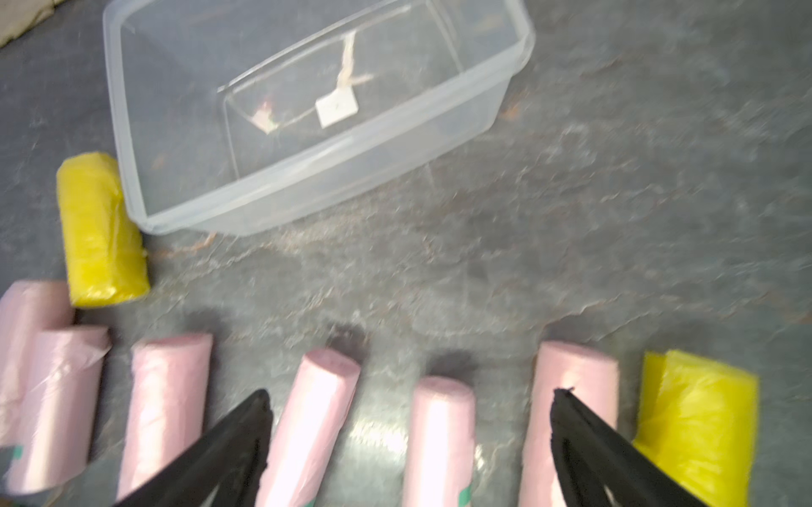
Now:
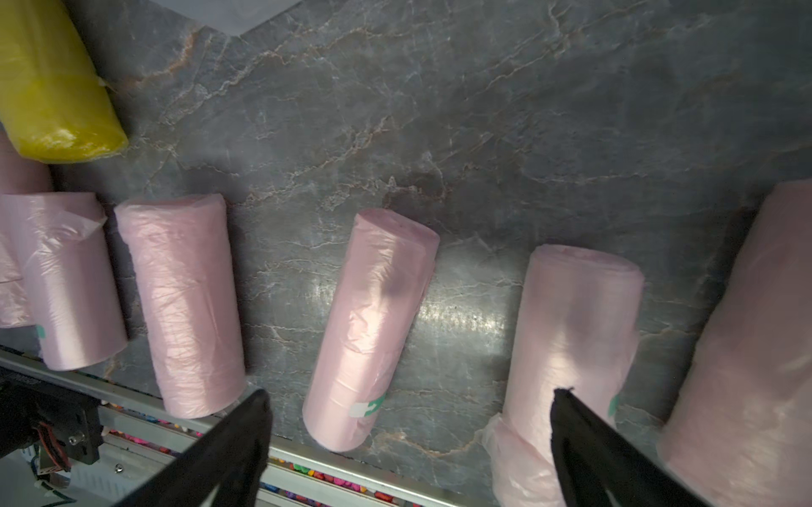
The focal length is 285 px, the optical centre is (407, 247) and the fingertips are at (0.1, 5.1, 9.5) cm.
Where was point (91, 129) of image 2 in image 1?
[128, 285]
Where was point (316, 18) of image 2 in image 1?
[296, 230]
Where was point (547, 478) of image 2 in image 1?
out of view
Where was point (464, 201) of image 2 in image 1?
[379, 344]
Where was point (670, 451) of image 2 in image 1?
out of view
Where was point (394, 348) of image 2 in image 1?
[320, 457]
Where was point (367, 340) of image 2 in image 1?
[300, 452]
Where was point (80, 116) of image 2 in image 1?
[125, 278]
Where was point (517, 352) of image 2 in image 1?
[406, 461]
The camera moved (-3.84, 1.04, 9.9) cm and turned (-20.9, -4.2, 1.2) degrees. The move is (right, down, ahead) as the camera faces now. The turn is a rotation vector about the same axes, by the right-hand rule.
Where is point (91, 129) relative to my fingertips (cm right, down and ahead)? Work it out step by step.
Same point in image 1: (128, 285)
Lens distortion: small
Corrected for the turn = (128, 285) rotated by (20.9, 4.2, -1.2) degrees = (162, 186)
Parallax in x = 162 − 91 = 71 px
Pixels from centre = 162 − 407 = -245 px
Depth = (focal length × move right − pixels from centre × move ahead) ÷ parallax = (285 × (-3.84) − (-245) × 9.9) ÷ 71 = (-1094.4 − (-2425.5)) ÷ 71 = 1331.1 ÷ 71 = 18.7 cm
Right of the camera ≈ -20.9 cm
Down from the camera ≈ -7.2 cm
Offset = (right, down, depth) − fingertips = (-20.9, -7.2, 18.7) − (0.1, 5.1, 9.5) = (-21.0, -12.3, 9.2) cm
Would closing now pinch that exact spot? no
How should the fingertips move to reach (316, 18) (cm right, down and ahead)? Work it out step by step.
Same point in image 1: (296, 230)
Lens distortion: small, but non-square pixels can throw off triangulation
Estimated depth ≈ 16.5 cm
Right of the camera ≈ -5.3 cm
Down from the camera ≈ -12.4 cm
Offset = (right, down, depth) − fingertips = (-5.3, -12.4, 16.5) − (0.1, 5.1, 9.5) = (-5.4, -17.5, 7.0) cm
Would closing now pinch that exact spot? no
